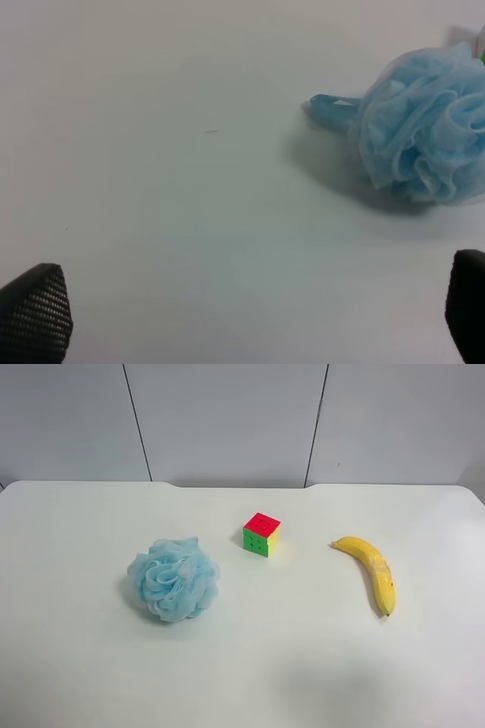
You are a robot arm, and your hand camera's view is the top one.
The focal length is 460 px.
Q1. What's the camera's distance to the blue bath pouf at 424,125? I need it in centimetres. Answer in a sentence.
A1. The picture puts the blue bath pouf at 424,125 at a depth of 34.0 cm.

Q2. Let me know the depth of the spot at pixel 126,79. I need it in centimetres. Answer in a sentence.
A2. Judging by eye, the spot at pixel 126,79 is 48.6 cm from the camera.

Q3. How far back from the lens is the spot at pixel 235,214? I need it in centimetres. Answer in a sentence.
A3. The spot at pixel 235,214 appears at a camera distance of 40.6 cm.

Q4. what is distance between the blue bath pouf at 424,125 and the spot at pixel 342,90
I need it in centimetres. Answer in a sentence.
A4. In the real scene, the blue bath pouf at 424,125 and the spot at pixel 342,90 are separated by 16.7 cm, point to point.

